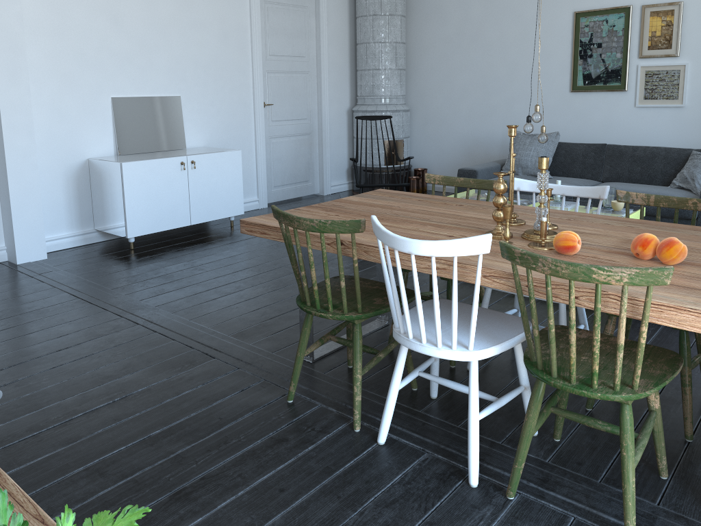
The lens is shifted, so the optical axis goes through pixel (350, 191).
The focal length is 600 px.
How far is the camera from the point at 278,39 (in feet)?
21.9

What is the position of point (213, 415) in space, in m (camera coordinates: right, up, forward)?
(-0.54, -0.89, 2.40)

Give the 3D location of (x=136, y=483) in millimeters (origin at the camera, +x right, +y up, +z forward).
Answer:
(-708, -966, 1994)

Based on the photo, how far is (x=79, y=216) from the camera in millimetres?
5101

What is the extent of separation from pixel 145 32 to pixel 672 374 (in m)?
4.98

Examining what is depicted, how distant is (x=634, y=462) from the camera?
169cm

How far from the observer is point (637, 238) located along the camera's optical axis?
6.43 ft

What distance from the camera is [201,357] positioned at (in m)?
2.94

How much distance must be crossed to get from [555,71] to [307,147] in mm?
2902

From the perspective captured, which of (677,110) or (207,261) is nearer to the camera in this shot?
(207,261)

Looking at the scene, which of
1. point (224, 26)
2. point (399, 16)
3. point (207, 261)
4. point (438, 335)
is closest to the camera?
point (438, 335)

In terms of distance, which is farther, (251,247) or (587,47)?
(587,47)

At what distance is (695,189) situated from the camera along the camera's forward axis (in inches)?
197

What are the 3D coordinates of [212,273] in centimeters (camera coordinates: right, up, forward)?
(-98, -59, 428)

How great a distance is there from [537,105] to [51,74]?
379cm

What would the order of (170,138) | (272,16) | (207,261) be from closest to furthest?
(207,261)
(170,138)
(272,16)

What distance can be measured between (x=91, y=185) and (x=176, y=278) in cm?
152

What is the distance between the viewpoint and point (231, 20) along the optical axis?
611cm

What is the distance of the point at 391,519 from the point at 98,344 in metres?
1.92

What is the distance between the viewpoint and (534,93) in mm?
6593

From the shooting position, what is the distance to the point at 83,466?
6.84 feet

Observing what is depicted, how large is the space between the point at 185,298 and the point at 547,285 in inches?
105

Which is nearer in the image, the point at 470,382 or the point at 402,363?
the point at 470,382
